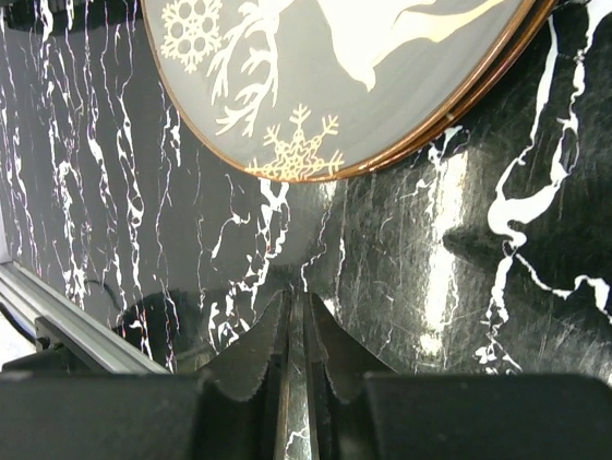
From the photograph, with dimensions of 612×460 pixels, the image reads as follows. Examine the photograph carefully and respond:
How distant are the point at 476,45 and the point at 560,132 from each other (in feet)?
0.149

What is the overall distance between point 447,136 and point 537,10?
0.187 ft

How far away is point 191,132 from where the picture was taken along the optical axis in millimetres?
281

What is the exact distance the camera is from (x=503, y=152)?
159 mm

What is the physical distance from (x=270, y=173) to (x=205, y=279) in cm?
13.2

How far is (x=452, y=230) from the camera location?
176 mm

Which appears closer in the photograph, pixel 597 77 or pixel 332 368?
pixel 332 368

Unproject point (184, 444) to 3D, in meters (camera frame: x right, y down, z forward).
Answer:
(-0.011, 0.019, 0.037)

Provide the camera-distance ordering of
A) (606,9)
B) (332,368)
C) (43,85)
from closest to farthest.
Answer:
(332,368) < (606,9) < (43,85)

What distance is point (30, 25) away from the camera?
0.425 m

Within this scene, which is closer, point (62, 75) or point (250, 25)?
point (250, 25)

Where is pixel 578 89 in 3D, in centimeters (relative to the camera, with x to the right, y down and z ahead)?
(8.9, -4.6, 14.1)

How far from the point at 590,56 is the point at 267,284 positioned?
0.185m

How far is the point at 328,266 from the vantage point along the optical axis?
22.2cm

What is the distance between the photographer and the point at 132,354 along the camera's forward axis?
39.4 centimetres

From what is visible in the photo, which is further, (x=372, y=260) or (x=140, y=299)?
(x=140, y=299)

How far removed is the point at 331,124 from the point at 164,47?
0.117 m

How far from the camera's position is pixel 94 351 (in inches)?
17.73

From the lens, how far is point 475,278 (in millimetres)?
173

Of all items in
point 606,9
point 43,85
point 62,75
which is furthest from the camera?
point 43,85

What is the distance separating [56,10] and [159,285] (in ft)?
0.871

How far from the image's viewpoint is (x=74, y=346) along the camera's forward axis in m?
0.472

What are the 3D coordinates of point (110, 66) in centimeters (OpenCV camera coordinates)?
(-15.3, -12.8, 33.4)
